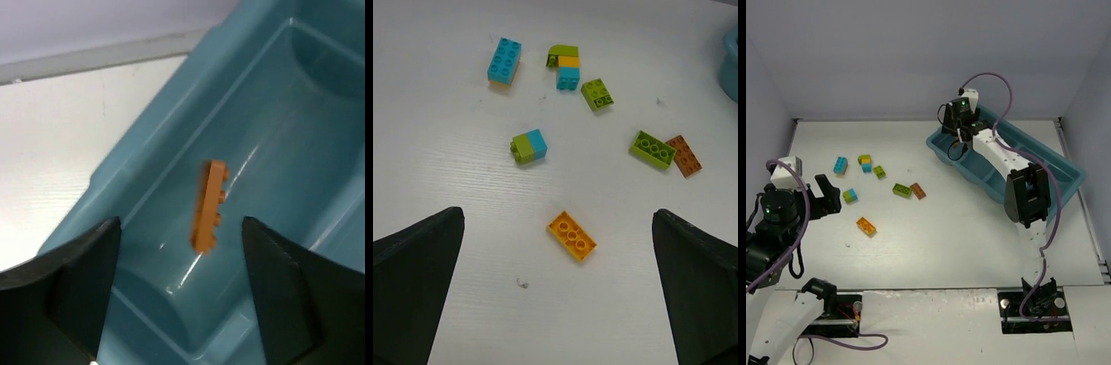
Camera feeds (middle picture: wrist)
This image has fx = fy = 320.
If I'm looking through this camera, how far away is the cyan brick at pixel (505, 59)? ~0.454 metres
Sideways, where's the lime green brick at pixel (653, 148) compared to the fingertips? Right by 0.132 metres
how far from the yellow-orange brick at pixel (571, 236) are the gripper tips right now ~0.282 metres
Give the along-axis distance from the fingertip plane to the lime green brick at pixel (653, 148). ~0.262 metres
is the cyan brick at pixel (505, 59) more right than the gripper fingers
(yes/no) No
